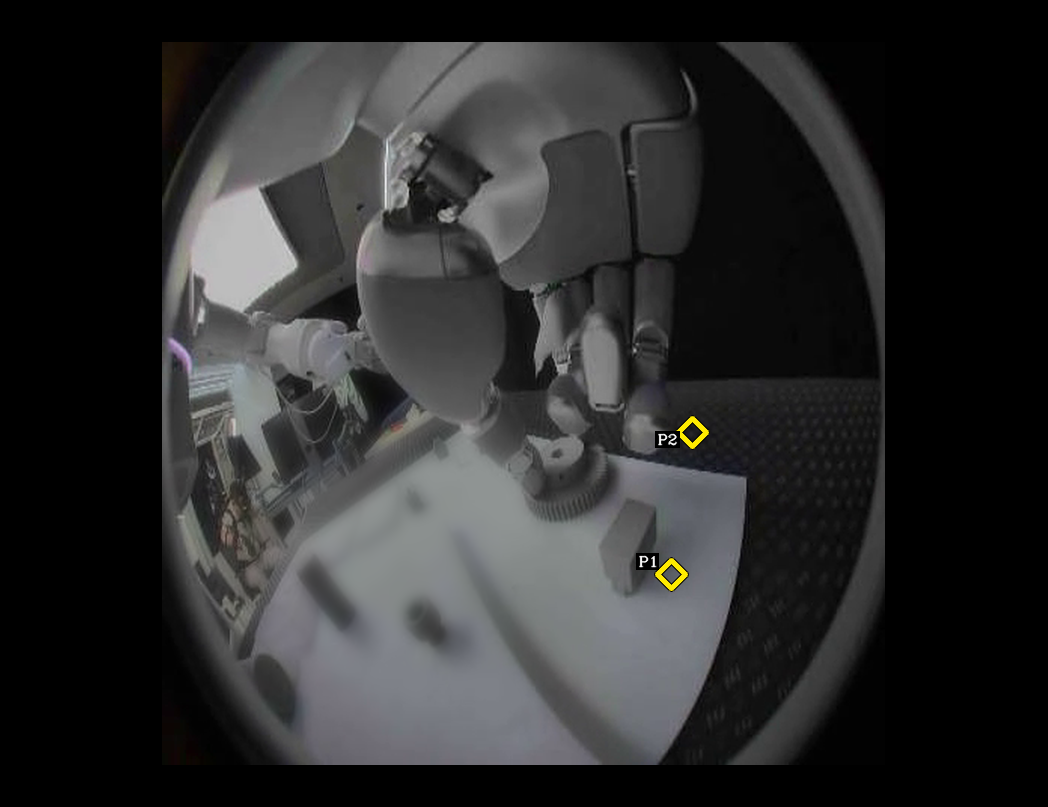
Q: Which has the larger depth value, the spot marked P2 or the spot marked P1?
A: The spot marked P2 is deeper.
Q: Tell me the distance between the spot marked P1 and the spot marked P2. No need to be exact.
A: It's about 99 mm.
